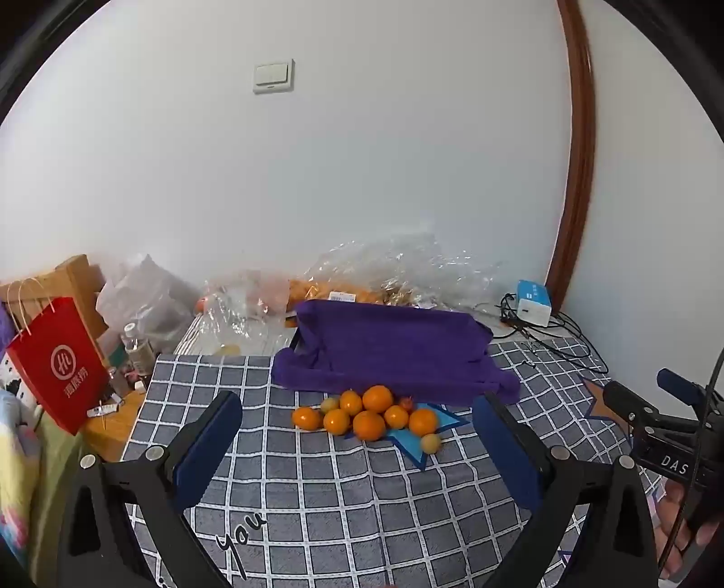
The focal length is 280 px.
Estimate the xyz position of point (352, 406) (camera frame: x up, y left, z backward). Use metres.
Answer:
(-0.121, 0.007, -0.349)

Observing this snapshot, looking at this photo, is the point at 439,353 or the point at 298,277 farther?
the point at 298,277

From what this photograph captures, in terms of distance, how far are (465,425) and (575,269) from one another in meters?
0.619

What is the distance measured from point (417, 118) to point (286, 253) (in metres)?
0.435

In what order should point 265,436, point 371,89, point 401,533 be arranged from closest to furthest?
point 401,533 < point 265,436 < point 371,89

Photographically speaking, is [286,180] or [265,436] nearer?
[265,436]

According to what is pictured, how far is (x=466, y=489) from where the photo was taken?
10.28 inches

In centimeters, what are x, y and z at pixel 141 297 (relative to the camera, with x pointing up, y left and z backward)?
(3.4, 48.2, -48.3)

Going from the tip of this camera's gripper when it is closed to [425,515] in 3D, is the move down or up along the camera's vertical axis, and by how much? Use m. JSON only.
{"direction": "down", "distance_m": 0.184}

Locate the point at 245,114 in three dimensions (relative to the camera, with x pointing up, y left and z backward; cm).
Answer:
(43.1, 24.4, -45.4)

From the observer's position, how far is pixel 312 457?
0.984 ft

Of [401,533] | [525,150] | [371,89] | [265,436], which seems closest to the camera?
[401,533]

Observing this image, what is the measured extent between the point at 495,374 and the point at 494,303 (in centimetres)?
32.8

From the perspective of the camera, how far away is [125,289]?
44.7cm

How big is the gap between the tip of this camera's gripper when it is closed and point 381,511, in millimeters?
209

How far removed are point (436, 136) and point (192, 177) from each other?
0.567 m

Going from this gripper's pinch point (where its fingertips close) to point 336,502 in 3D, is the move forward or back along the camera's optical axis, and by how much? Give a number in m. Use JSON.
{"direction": "forward", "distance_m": 0.118}

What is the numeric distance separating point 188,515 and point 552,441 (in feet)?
1.582

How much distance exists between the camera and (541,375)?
0.411 meters

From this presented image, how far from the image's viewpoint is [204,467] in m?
0.070

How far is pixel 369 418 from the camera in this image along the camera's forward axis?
1.071ft

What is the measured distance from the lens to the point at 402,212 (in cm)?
60.3

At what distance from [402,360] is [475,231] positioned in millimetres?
399

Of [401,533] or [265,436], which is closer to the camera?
[401,533]

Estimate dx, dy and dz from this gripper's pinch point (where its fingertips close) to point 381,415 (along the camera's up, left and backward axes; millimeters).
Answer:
(-102, -31, -223)

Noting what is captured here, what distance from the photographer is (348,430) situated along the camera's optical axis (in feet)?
1.107

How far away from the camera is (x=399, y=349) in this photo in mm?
483
